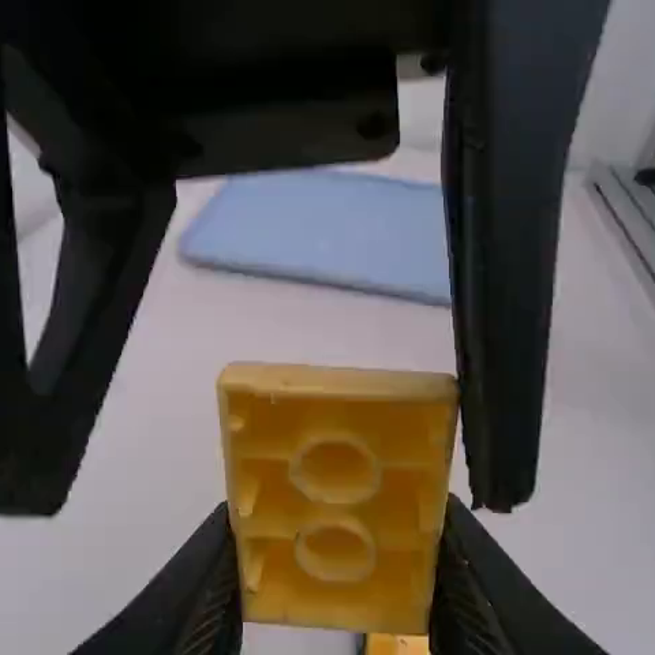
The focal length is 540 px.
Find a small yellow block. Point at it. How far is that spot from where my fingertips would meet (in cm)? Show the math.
Where the fingertips would meet: pixel (337, 526), depth ~ 9.5 cm
Small yellow block: pixel (337, 453), depth ~ 7.4 cm
Ahead = object depth - fingertip depth = 7.4 - 9.5 = -2.1 cm
Right of the fingertips ~ 0.0 cm
Down from the fingertips ~ -1.8 cm
Total distance = sqrt(ahead**2 + right**2 + down**2) = sqrt((-2.1)**2 + 0.0**2 + (-1.8)**2) = 2.8 cm
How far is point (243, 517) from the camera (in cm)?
7.8
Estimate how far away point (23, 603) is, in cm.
27.6
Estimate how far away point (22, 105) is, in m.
0.079
